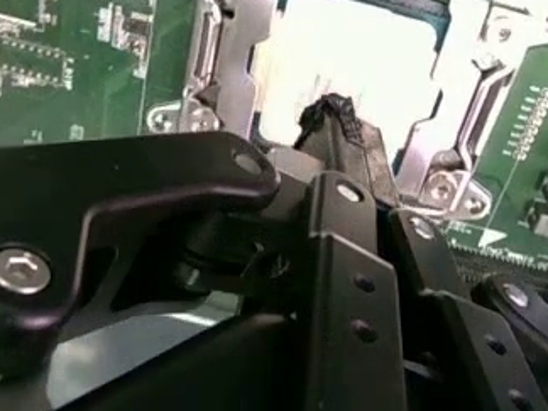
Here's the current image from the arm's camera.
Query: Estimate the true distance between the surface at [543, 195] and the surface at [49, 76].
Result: Approximately 14.7 cm
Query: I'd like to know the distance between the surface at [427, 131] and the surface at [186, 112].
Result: Approximately 6.7 cm
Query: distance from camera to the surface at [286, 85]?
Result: Approximately 17.8 cm
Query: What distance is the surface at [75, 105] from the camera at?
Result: Approximately 19.9 cm
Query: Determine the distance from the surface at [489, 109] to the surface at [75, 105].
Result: Approximately 11.9 cm
